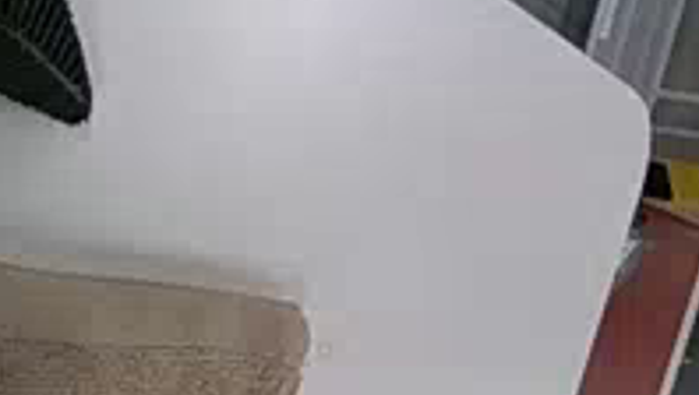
Please determine how far apart the towel at (157, 389) and point (496, 68) are. Answer: 178 millimeters.
Report the depth value at the towel at (157, 389). Answer: 213 millimeters.
Give the depth of point (496, 68) relative to the camera. Answer: 304 millimeters.
quick q: point (298, 365) under 440 millimeters from the cam? Answer: Yes.
Depth-wise, point (464, 379) or point (683, 273): which comes first? Answer: Point (464, 379).
